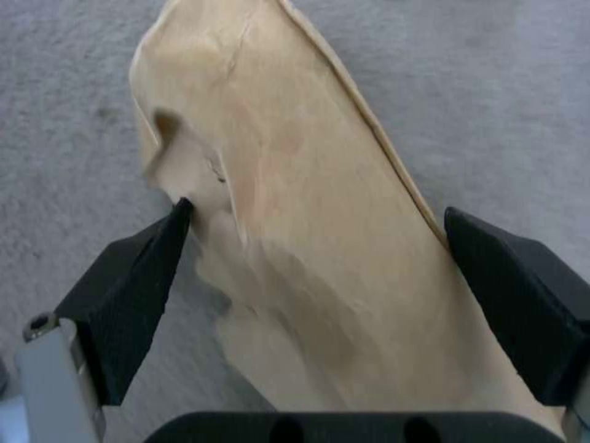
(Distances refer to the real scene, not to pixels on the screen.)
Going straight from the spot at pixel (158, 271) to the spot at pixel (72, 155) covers 0.075 meters.
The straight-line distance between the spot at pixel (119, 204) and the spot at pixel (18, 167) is 0.046 meters.
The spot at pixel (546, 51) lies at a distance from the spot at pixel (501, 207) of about 0.073 meters.
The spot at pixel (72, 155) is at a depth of 0.135 meters.
